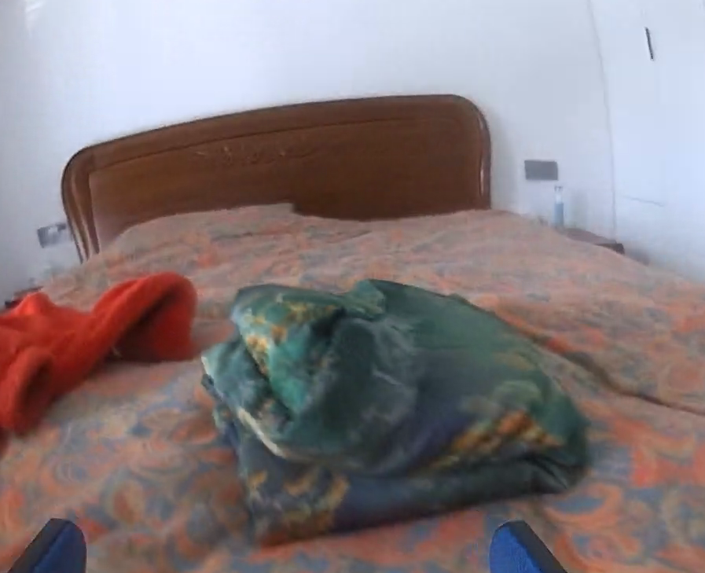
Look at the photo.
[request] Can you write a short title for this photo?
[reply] Bedroom with fabrics on the bed
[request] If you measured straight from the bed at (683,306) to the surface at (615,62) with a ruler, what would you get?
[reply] Best guess: 1.83m.
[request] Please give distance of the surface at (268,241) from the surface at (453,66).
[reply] It's about 1.19m.
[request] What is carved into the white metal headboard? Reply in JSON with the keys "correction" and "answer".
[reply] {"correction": "The headboard is brown wood, not white metal.", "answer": "A faint decorative carving near the top"}
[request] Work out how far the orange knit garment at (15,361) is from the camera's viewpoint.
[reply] Depth: 0.45m.
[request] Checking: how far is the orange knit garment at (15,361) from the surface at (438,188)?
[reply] ~1.71m
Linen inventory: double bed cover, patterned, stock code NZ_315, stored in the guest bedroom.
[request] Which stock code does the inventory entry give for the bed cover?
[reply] The bed cover's stock code is NZ_315.
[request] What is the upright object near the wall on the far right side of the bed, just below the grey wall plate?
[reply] A clear bottle
